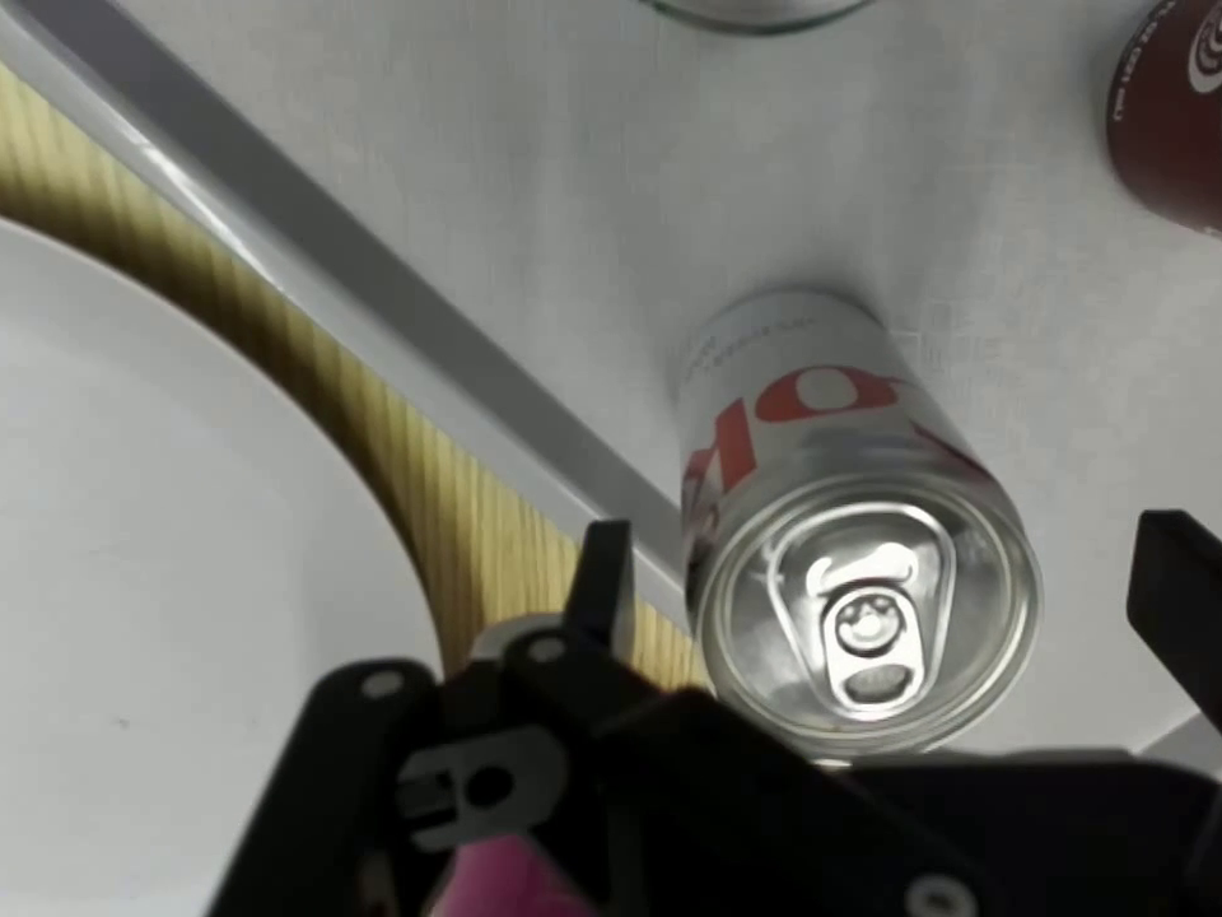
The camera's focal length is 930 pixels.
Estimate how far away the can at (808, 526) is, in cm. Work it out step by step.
Actual size ≈ 5.3 cm
Opposite edges: (684, 543), (1010, 500)
Size in pixels = √((1010 - 684)² + (543 - 500)²) = 329 px
Distance from the camera = focal length · actual size / size in pixels = 930 · 5.3 / 329 = 15.0 cm
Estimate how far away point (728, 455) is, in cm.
16.4
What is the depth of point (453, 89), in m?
0.21
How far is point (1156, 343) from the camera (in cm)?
23.9
